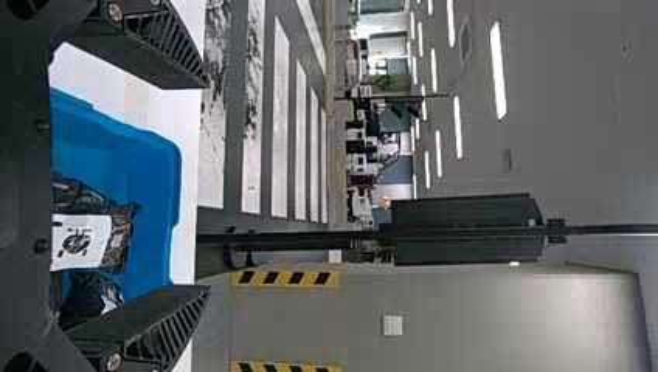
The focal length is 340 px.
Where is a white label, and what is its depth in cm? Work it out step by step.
Position in the image: (81, 231)
Edge pixels: (80, 266), (82, 215)
Span in pixels = √((82 − 80)² + (266 − 215)²) = 51 px
Physical span ≈ 5.2 cm
Distance from the camera = focal length × physical span ÷ span in pixels = 340 × 5.2 ÷ 51 = 34.7 cm
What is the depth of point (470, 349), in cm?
219.1
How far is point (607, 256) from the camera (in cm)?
239.7
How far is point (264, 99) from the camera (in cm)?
334.4
